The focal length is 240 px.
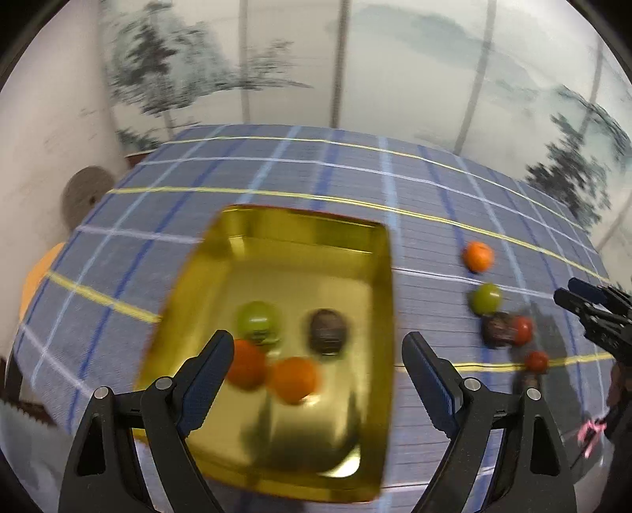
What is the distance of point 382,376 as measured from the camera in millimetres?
174

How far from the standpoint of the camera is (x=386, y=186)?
0.366 m

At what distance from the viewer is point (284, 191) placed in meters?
0.338

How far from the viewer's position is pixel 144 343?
184 mm

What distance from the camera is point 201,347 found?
7.45 inches

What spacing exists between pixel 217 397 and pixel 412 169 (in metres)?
0.469

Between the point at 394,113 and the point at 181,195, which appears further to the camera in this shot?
the point at 394,113

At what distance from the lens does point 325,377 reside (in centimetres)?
18.3

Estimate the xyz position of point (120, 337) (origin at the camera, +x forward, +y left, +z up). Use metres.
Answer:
(0.183, 0.204, -0.073)

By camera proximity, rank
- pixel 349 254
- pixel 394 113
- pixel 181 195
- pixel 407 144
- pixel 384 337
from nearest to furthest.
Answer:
pixel 384 337 → pixel 349 254 → pixel 181 195 → pixel 407 144 → pixel 394 113

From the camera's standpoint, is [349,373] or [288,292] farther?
[288,292]

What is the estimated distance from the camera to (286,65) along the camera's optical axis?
0.698 metres

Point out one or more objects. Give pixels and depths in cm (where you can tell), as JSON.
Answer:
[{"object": "green fruit", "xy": [256, 322], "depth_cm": 17.7}, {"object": "dark brown fruit", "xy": [328, 331], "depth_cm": 17.8}, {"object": "grey disc", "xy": [85, 193]}, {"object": "gold tray", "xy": [276, 236], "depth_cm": 26.4}]

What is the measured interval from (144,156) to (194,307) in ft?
5.249

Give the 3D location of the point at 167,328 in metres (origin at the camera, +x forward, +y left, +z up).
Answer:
(0.160, 0.118, -0.049)

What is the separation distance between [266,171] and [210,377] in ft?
1.182

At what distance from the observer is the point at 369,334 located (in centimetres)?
20.8

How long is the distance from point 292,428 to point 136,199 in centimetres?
42.1
